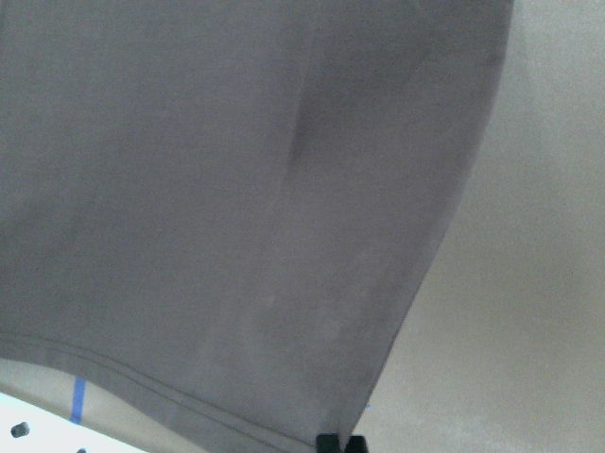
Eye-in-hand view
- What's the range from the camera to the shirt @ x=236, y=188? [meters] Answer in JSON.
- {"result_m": 0.281}
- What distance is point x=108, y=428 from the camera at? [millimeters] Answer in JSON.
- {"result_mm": 316}
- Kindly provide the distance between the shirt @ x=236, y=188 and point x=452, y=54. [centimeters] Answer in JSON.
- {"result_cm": 15.2}
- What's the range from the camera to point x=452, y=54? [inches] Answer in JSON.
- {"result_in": 9.9}
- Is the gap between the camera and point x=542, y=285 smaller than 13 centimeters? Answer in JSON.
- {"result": false}
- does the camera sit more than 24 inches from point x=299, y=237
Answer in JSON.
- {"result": false}
